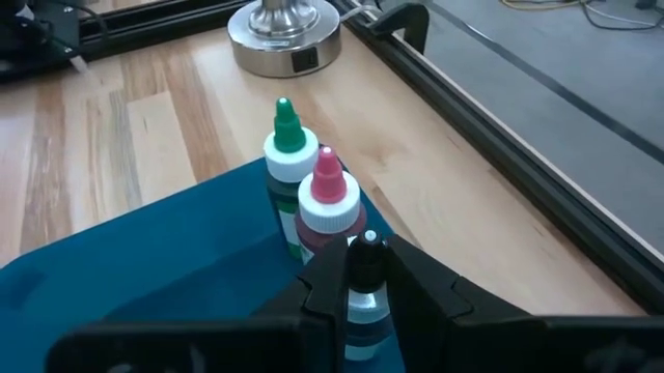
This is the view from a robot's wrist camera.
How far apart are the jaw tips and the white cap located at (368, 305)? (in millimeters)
19 mm.
